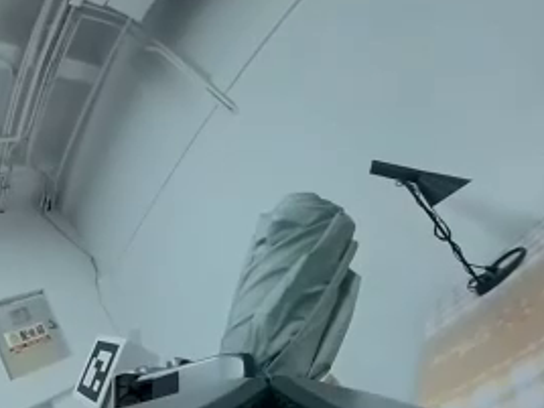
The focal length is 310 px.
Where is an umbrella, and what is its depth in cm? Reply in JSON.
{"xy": [293, 281], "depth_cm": 19.7}
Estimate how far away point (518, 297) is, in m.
0.60
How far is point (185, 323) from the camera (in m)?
1.89
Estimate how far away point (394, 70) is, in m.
1.14
